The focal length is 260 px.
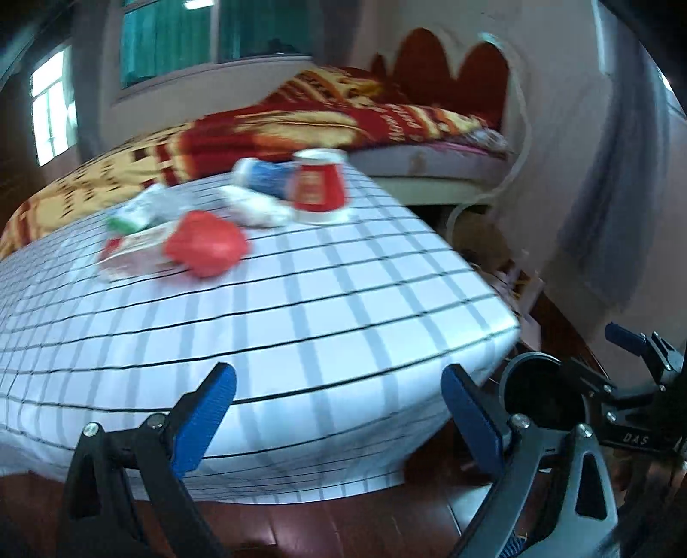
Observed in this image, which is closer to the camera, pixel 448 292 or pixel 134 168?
pixel 448 292

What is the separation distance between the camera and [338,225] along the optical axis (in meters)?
0.302

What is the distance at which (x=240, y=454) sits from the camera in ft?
0.455

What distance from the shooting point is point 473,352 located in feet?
0.574

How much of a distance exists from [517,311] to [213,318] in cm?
91.9

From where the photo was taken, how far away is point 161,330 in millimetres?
184

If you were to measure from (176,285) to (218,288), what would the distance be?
0.053 m

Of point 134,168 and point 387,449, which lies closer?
point 387,449

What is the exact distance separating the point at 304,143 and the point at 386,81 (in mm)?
1115

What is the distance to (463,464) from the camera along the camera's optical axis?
0.450 meters

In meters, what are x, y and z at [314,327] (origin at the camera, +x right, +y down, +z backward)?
(-0.015, 0.025, -0.189)

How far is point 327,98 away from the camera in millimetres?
1120

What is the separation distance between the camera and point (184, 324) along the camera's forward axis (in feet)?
0.623

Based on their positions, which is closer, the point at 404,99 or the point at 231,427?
the point at 231,427

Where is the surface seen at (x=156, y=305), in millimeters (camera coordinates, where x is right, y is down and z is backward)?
(-168, 12, -205)

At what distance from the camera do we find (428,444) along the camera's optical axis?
0.497 m

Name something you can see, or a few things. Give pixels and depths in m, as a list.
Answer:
- red wrapper (205,249): 0.199 m

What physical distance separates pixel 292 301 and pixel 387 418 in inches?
4.56
